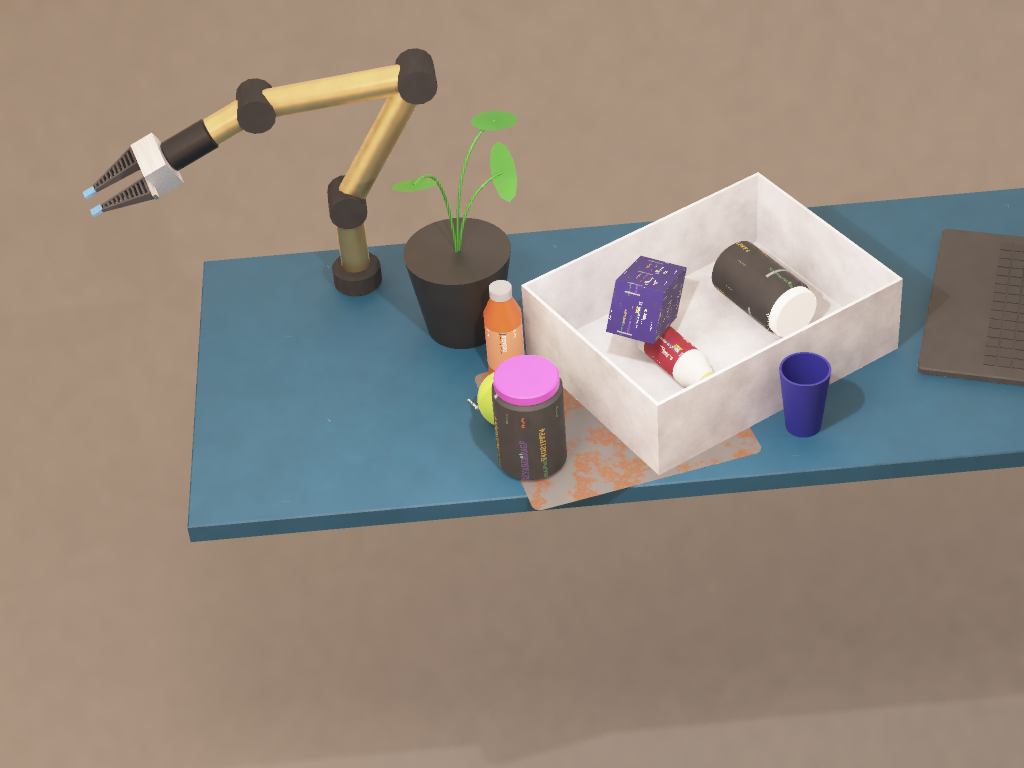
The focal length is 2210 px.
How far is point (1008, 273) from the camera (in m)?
3.050
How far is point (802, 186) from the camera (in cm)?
440.6
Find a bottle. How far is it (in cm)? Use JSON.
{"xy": [502, 325], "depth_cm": 290.3}
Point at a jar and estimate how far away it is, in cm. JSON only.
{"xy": [763, 288], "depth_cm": 296.2}
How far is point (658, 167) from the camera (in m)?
4.483
